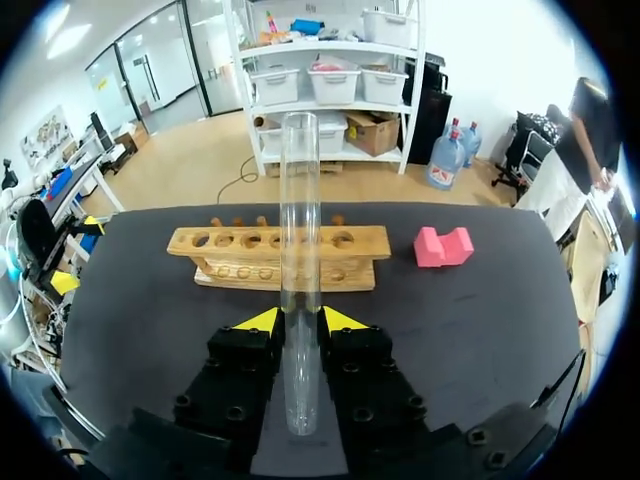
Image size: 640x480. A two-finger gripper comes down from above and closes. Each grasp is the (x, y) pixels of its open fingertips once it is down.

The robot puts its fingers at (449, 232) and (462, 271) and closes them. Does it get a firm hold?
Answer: Yes

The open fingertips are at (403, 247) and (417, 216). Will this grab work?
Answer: No

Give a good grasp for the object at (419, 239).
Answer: [[437, 271], [445, 233]]

